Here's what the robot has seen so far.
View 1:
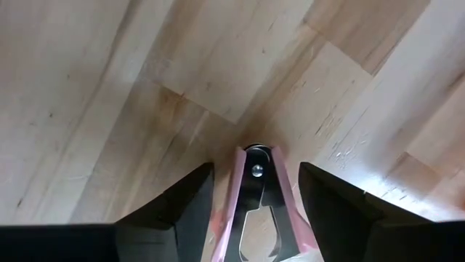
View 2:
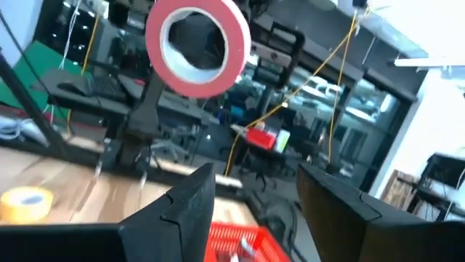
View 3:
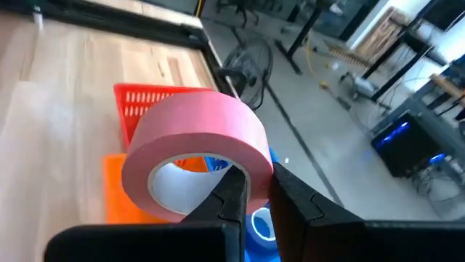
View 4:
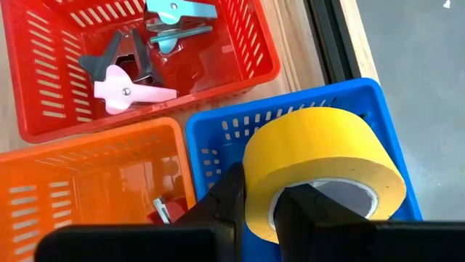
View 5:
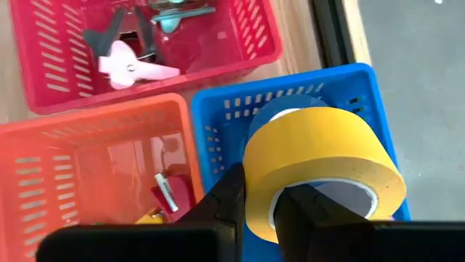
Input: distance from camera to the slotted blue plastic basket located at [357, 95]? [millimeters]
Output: 150 millimetres
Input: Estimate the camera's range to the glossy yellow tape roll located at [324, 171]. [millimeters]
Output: 74 millimetres
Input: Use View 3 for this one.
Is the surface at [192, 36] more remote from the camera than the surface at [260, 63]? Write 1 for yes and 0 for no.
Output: 0
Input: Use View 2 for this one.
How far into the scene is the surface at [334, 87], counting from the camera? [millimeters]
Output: 3859 millimetres
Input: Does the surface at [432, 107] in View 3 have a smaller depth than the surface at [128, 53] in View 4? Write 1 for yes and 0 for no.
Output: 0
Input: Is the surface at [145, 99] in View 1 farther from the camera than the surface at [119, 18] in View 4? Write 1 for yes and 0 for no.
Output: 0
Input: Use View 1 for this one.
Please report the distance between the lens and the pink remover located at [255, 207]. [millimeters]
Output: 103 millimetres
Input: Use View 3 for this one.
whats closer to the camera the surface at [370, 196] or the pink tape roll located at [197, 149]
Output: The pink tape roll located at [197, 149]
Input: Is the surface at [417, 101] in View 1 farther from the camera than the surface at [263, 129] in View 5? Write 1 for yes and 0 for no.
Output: 1
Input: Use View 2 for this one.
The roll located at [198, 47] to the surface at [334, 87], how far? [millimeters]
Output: 4096 millimetres
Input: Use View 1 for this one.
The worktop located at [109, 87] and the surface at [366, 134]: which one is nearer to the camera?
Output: The worktop located at [109, 87]
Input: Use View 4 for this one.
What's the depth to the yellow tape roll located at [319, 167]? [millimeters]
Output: 72 millimetres
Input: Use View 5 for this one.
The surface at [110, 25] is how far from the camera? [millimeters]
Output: 175 millimetres
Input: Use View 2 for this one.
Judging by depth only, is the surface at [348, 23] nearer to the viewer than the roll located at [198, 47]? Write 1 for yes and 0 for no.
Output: 0
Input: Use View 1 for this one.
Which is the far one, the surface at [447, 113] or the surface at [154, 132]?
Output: The surface at [447, 113]
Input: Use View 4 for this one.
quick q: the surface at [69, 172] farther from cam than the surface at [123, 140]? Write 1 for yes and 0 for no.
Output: 1
